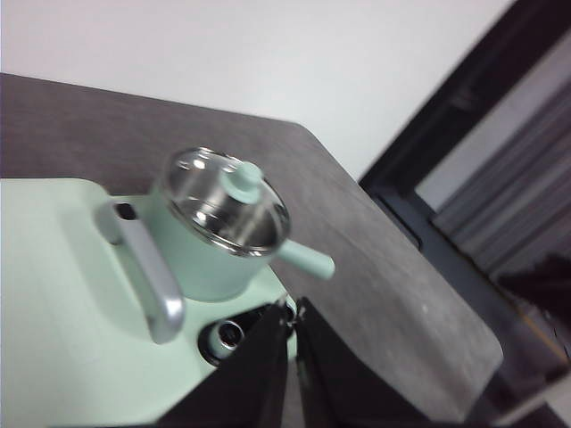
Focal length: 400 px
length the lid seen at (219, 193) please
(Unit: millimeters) 154 mm.
